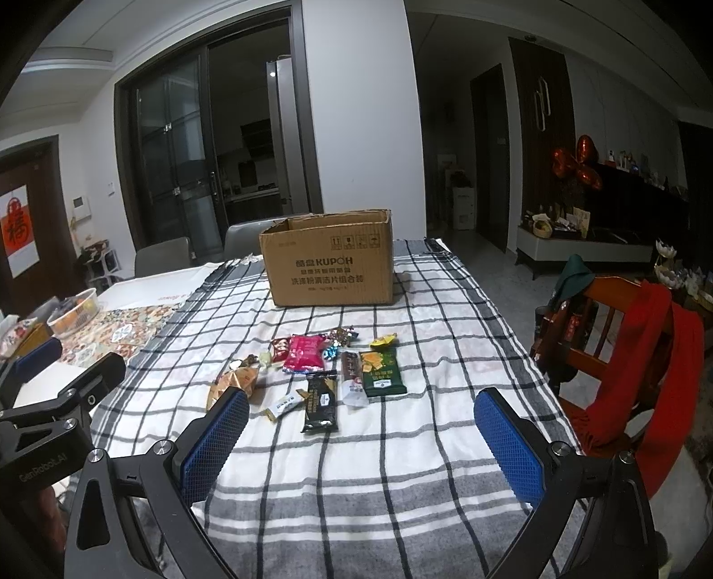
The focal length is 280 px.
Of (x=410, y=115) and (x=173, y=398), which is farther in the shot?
(x=410, y=115)

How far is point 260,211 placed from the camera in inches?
138.01

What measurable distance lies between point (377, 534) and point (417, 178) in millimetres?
1587

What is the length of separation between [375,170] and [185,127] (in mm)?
1354

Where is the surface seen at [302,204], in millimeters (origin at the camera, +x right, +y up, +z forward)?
(-343, 547, 1696)

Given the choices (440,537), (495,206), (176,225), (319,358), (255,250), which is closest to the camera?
(440,537)

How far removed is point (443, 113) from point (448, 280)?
12.140 feet

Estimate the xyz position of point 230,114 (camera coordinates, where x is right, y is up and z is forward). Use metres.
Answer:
(-1.747, 2.458, 2.998)

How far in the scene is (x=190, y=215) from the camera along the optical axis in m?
1.688

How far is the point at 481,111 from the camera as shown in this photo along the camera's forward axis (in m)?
2.598

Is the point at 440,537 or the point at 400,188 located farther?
the point at 400,188

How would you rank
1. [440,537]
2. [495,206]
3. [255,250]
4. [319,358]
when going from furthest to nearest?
1. [495,206]
2. [255,250]
3. [319,358]
4. [440,537]

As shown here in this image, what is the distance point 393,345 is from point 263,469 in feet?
0.822

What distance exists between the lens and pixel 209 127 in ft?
4.590

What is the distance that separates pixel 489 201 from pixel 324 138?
2436 millimetres

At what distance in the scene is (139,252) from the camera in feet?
3.136

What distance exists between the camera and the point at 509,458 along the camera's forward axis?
68 mm

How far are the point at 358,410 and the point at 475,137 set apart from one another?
11.899 ft

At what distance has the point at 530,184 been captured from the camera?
205.2 cm

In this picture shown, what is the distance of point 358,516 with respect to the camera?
18.0cm

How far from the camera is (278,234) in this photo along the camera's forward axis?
1.534ft

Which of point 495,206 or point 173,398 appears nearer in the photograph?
point 173,398

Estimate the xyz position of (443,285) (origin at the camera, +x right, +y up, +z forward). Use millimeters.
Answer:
(180, 9, 552)
